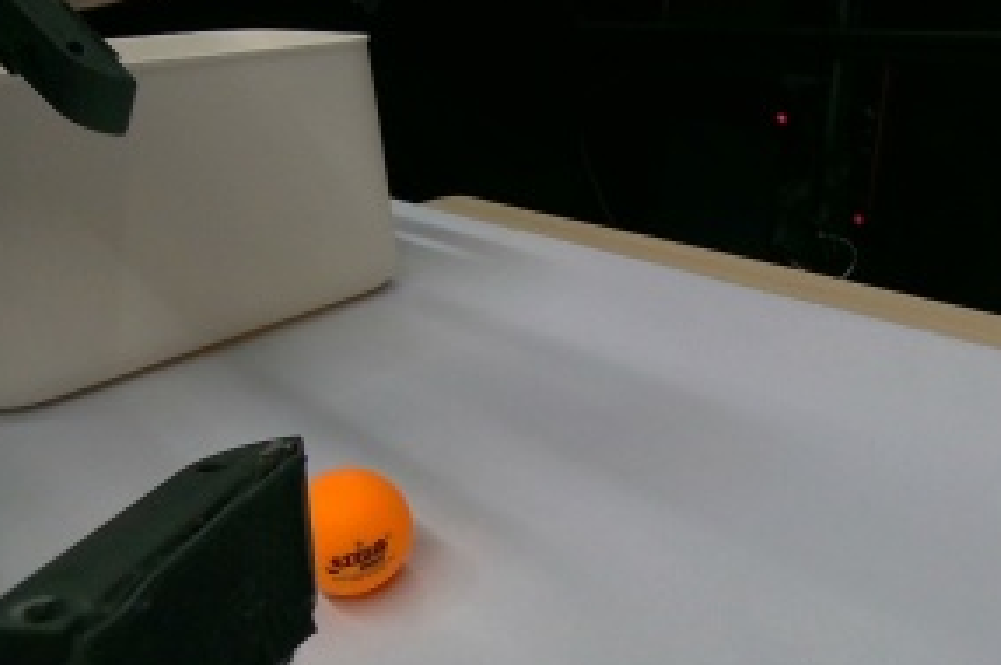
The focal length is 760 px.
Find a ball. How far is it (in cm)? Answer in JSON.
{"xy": [358, 530], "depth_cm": 23.0}
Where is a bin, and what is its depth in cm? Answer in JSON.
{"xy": [127, 204], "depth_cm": 35.7}
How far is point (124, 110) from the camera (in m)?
0.172
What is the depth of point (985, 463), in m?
0.298
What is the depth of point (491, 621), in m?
0.236
